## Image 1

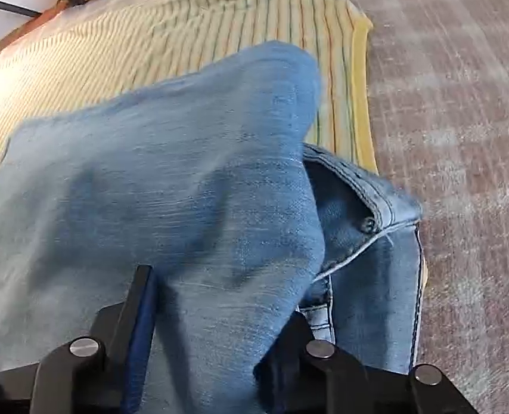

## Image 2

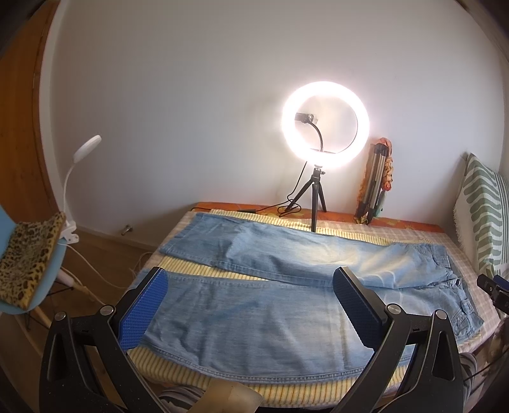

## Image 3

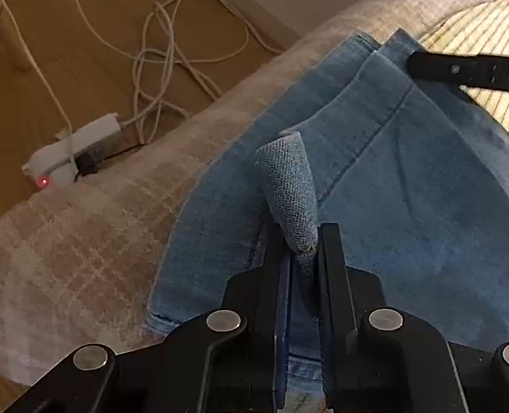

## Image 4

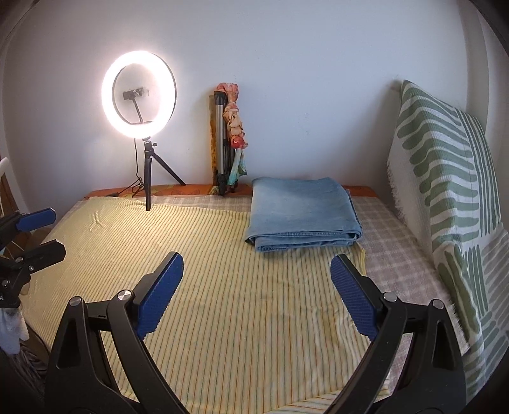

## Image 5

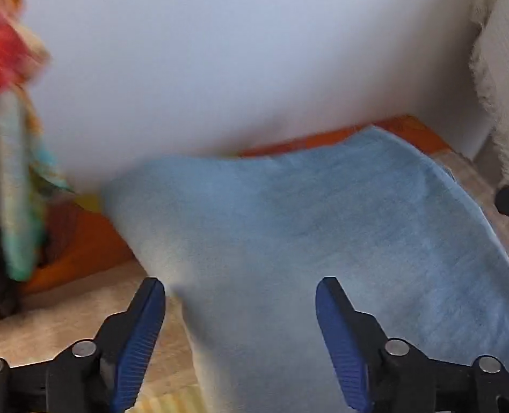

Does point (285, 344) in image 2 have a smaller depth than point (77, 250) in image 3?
No.
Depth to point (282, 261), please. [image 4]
Approximately 0.384 meters.
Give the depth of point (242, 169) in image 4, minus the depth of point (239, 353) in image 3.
0.503 meters.
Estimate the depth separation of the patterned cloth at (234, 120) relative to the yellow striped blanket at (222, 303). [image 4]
Approximately 0.180 meters.
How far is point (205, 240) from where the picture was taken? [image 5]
Approximately 0.180 meters.
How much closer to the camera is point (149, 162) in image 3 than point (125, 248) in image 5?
0.046 meters.
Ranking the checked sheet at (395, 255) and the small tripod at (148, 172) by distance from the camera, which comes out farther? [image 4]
The small tripod.
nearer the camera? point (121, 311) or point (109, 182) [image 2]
Point (121, 311).
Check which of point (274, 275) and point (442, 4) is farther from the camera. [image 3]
Point (442, 4).
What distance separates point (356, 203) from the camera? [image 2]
Approximately 0.666 meters.
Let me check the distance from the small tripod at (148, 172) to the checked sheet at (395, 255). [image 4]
Approximately 0.720 meters.
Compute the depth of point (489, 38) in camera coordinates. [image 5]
Approximately 0.297 meters.
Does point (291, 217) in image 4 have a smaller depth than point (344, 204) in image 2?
Yes.
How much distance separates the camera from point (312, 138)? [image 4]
Approximately 0.577 meters.
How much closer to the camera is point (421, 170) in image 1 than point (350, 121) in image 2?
0.349 meters.
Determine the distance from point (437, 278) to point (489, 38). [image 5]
Approximately 0.336 meters.
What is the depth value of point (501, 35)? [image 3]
Approximately 0.364 meters.
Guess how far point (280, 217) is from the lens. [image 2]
Approximately 0.660 meters.
